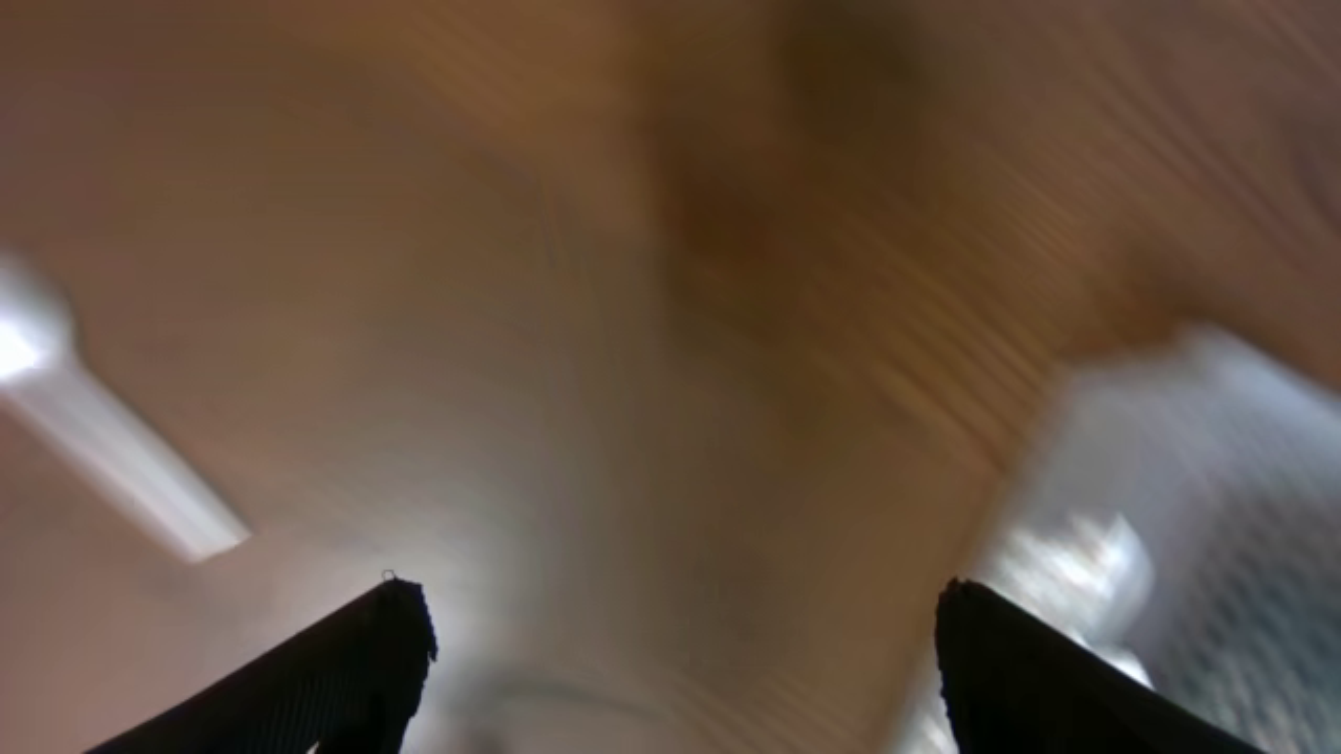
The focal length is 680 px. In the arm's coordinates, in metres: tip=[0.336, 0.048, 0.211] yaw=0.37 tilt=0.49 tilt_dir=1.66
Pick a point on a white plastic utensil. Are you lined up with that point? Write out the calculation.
White plastic utensil: at (57, 398)
Spot straight below the gripper: (599, 457)
Error right in the image ~ -0.229 m
Error up in the image ~ 0.026 m
Image right, in the arm's axes = (cos(yaw), sin(yaw)) = (cos(0.37), sin(0.37)) = (0.932, 0.362)
Image up, in the arm's axes = (-sin(yaw), cos(yaw)) = (-0.362, 0.932)
Move = error right * image right + error up * image up = -0.229 * (0.932, 0.362) + 0.026 * (-0.362, 0.932) = (-0.223, -0.059) m
Goal = tip + move = (0.336, 0.048) + (-0.223, -0.059) = (0.113, -0.011) m
Length of the move = sqrt((-0.223)**2 + (-0.059)**2) = 0.231 m
Lined up (within 0.02 m)? 0.231 >= 0.02, so no
